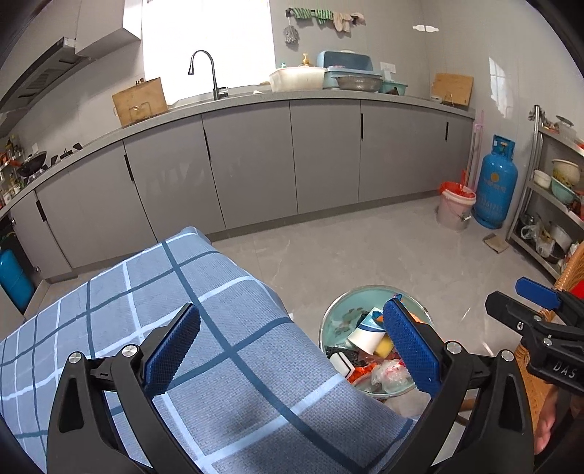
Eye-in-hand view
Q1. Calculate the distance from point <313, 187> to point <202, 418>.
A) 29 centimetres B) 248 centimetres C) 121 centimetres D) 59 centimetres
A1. C

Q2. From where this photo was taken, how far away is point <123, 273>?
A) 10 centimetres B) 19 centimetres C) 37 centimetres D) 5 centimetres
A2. C

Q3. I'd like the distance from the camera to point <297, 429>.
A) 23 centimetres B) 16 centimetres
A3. B

